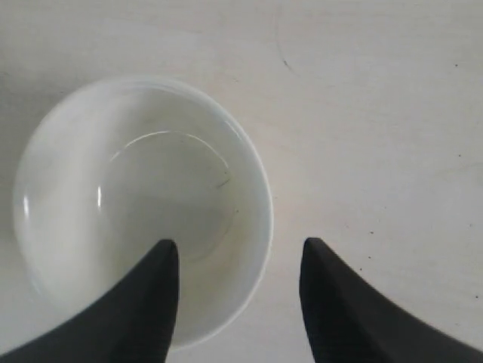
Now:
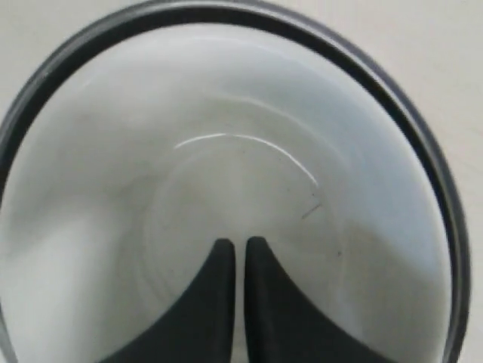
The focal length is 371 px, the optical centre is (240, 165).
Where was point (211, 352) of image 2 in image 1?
on the gripper
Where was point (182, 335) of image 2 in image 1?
on the gripper
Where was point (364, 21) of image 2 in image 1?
out of view
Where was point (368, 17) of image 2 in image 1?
out of view
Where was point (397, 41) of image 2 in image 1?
out of view
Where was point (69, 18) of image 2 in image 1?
out of view
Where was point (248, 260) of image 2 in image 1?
on the gripper
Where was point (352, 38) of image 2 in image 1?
out of view
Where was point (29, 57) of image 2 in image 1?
out of view
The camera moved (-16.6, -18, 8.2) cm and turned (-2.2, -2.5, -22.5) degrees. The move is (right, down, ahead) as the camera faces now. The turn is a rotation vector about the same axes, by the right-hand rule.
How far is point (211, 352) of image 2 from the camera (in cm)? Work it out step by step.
Match in image 1: it moves with the camera, so can't triangulate
Depth by eye ≈ 6.2 cm
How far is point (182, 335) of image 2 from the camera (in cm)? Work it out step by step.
Match in image 1: it moves with the camera, so can't triangulate
Depth by eye ≈ 6.7 cm
